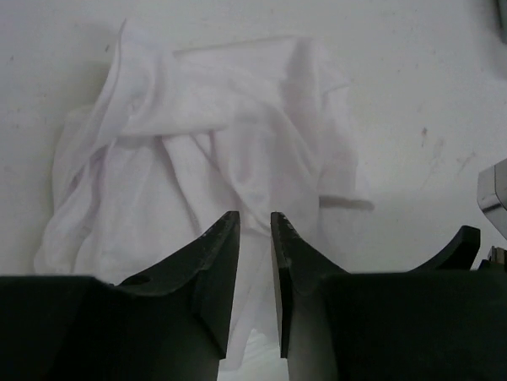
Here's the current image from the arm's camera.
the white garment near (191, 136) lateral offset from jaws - 49 mm to the left
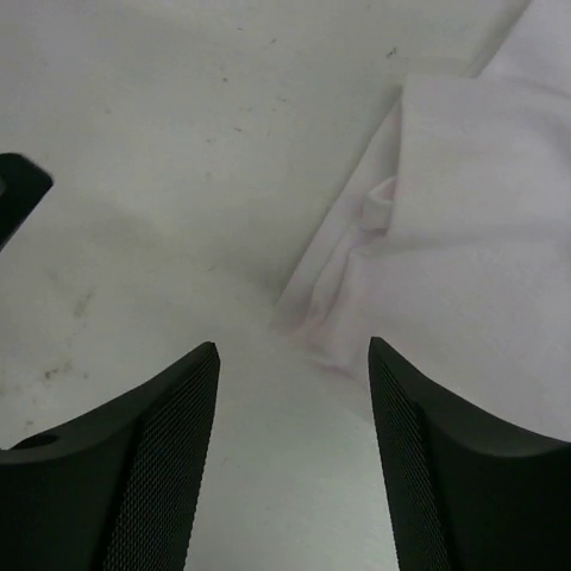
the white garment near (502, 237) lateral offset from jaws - 86 mm to the right
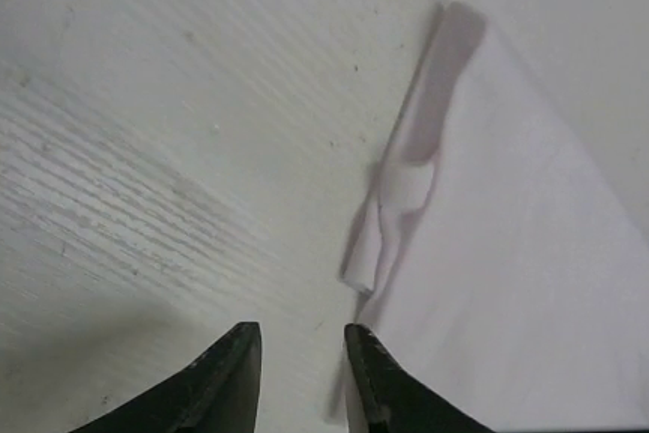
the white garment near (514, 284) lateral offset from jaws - 105 mm to the right
